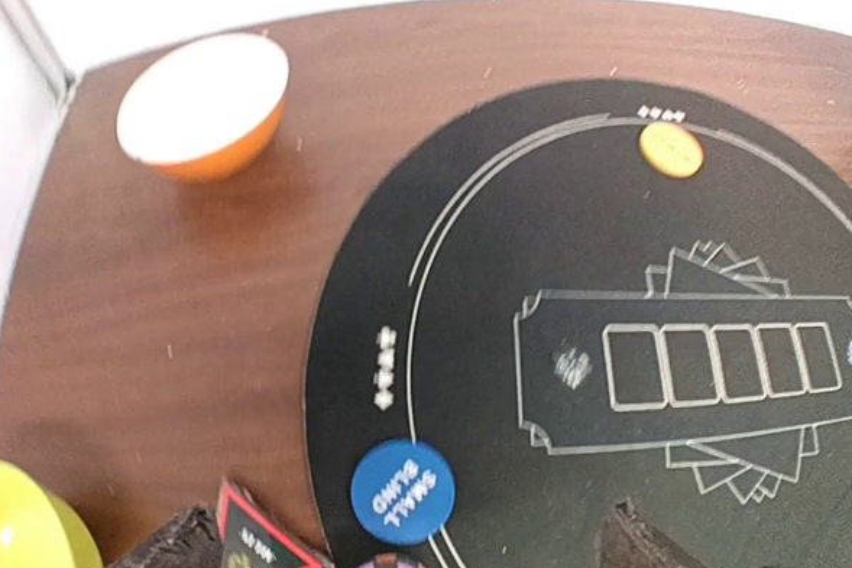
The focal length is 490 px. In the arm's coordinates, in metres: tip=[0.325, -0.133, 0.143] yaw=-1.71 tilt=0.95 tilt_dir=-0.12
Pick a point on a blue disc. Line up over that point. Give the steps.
Blue disc: pixel (404, 489)
Where the gripper would land: (416, 541)
Gap right in the image ≈ -0.005 m
Gap up in the image ≈ 0.024 m
Image right, in the arm's axes = (cos(yaw), sin(yaw)) = (cos(-1.71), sin(-1.71)) = (-0.139, -0.990)
Image up, in the arm's axes = (-sin(yaw), cos(yaw)) = (0.990, -0.139)
Move = gap right × image right + gap up × image up = -0.005 × (-0.139, -0.990) + 0.024 × (0.990, -0.139) = (0.024, 0.002) m
Goal = tip + move = (0.325, -0.133) + (0.024, 0.002) = (0.349, -0.131) m
Length of the move = √(0.024² + 0.002²) = 0.024 m
Lined up before the move (within 0.02 m)? 0.024 ≥ 0.02, so no
